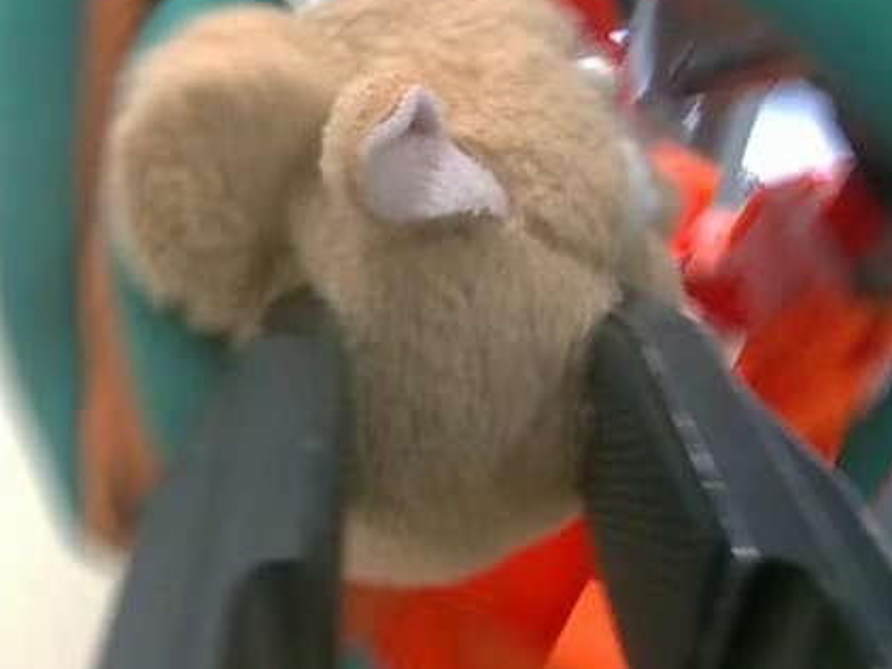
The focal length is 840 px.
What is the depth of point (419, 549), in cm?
8.9
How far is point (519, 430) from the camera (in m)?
0.085
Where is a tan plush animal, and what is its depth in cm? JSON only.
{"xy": [402, 149], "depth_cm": 8.0}
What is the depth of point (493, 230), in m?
0.085
